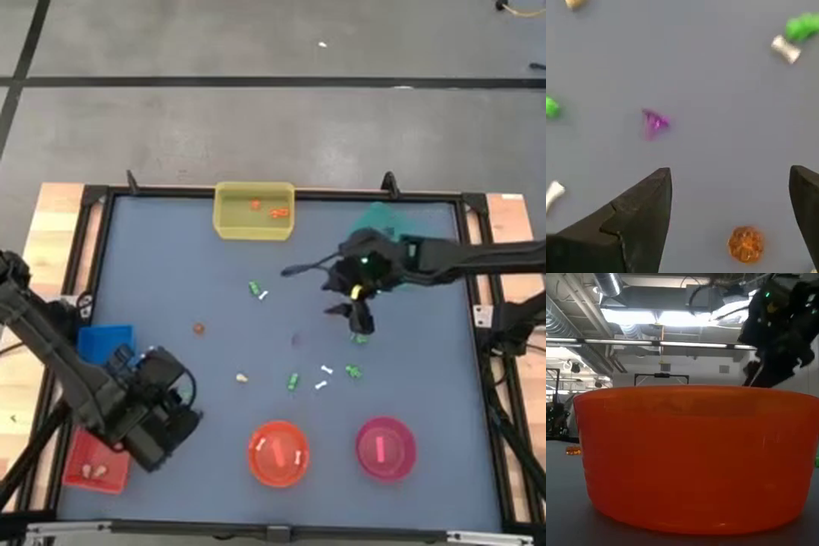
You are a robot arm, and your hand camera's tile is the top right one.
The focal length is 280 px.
Q1. sideways offset the purple trinket at pixel x=655, y=123 vs gripper
Report lengths in centimeters. Digits only. Count right as positive.
A1. -4.8

Q2. In the wrist image, what vertical offset does the orange pumpkin at pixel x=746, y=244 have from the end effector's pointing axis? Report lengths in centimeters. Digits only. Positive means up.
A2. -7.3

Q3. gripper has to go left to reach the orange pumpkin at pixel x=746, y=244? True or false?
A3. False.

Q4. Tool tip moves 5 cm along its heading. Still short of the purple trinket at pixel x=655, y=123 afterwards? True or false?
A4. True.

Q5. With 2.4 cm more along my pointing direction, would I still be short of the orange pumpkin at pixel x=746, y=244? True or false?
A5. True.

